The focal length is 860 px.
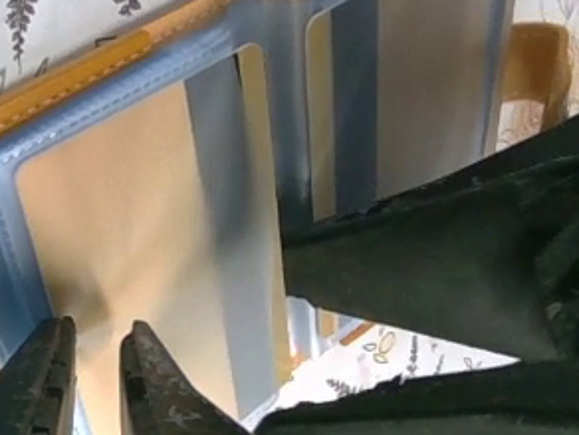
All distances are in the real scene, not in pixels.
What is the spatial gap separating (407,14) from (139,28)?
0.07 m

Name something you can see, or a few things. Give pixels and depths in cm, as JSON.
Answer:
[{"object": "tan credit card", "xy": [153, 243], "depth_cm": 15.4}]

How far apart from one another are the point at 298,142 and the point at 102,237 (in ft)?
0.16

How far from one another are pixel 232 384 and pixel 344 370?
70mm

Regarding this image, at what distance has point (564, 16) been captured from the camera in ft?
0.90

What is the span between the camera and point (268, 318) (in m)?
0.19

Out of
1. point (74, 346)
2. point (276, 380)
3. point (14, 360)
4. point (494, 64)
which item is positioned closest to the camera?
point (14, 360)

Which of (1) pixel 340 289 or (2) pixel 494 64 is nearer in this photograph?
(1) pixel 340 289

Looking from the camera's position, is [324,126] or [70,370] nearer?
[70,370]

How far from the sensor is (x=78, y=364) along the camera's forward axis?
15.1cm

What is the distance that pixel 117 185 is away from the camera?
0.14m

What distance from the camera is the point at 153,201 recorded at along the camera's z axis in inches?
5.94

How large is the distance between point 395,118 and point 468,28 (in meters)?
0.03

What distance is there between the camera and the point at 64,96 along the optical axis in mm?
134

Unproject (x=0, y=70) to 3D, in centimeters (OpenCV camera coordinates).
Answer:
(-4.4, -2.3, 12.6)

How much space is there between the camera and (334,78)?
0.584 feet

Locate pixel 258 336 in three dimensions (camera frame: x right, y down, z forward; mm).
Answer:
(-7, 26, 188)

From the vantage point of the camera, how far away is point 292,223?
18.4 cm
